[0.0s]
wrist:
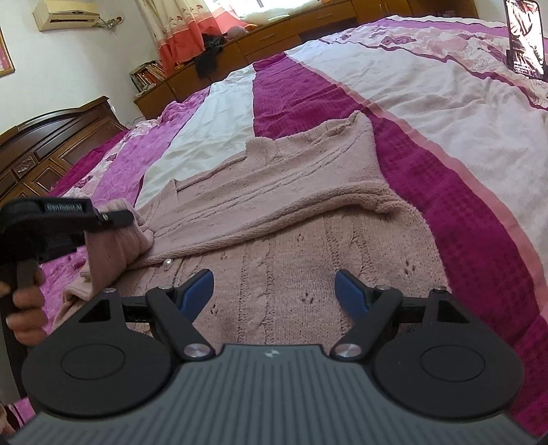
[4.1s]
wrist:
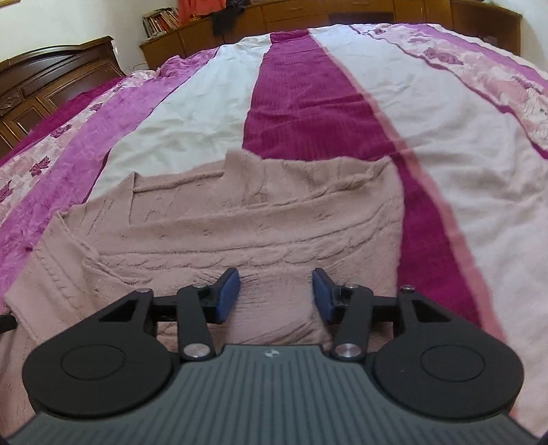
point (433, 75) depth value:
35.6 cm
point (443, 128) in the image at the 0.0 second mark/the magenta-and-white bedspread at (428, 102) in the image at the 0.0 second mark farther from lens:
the magenta-and-white bedspread at (428, 102) in the image at the 0.0 second mark
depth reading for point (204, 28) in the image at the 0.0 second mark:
196.1 cm
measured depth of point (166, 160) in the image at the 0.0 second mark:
56.9 cm
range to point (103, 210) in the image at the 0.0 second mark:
21.4 cm
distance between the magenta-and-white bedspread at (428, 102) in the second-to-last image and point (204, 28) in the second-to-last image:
255.0 cm
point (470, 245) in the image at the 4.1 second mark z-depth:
14.1 cm
